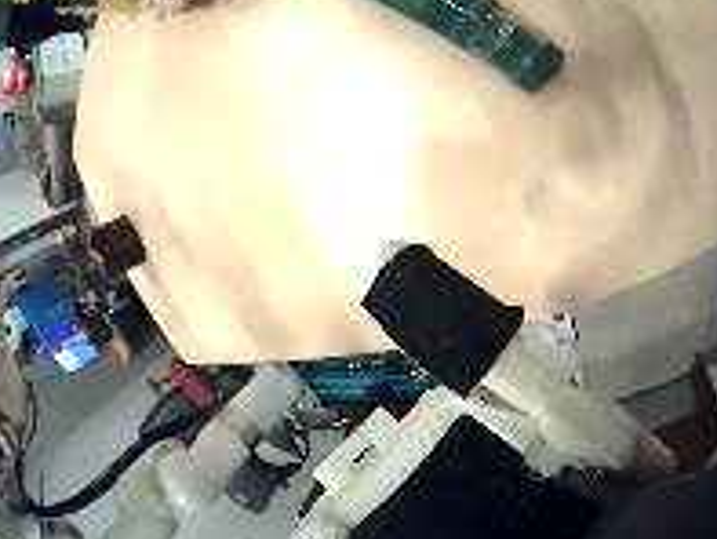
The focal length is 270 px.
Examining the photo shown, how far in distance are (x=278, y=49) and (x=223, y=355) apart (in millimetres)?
555

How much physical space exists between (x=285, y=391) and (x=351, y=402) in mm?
127

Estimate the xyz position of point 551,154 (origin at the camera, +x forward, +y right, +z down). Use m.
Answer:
(0.155, 0.134, -0.073)

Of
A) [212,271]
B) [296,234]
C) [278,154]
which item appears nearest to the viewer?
[278,154]

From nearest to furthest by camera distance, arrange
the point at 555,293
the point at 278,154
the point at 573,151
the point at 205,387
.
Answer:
the point at 573,151 → the point at 555,293 → the point at 278,154 → the point at 205,387

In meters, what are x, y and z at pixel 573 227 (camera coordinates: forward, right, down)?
(0.171, 0.159, -0.026)

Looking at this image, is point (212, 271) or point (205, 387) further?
point (205, 387)

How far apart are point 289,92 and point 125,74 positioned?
35.8 centimetres

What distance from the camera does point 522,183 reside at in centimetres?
17.3

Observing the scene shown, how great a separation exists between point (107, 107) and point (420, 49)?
0.581 metres

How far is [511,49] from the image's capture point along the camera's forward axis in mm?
112

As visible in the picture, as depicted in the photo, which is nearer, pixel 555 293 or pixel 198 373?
pixel 555 293

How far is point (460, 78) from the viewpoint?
0.154 m

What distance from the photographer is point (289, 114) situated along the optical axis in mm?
216

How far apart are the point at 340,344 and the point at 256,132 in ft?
0.858

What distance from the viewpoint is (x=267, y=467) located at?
1321mm

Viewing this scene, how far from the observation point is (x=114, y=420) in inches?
67.73

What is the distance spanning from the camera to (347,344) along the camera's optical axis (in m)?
0.336

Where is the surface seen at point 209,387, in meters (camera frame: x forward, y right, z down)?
(1.671, -0.996, 0.841)

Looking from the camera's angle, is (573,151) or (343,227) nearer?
(573,151)

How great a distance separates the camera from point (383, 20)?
14.8cm

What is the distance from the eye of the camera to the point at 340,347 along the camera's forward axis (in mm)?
345

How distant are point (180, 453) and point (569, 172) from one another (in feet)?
2.099
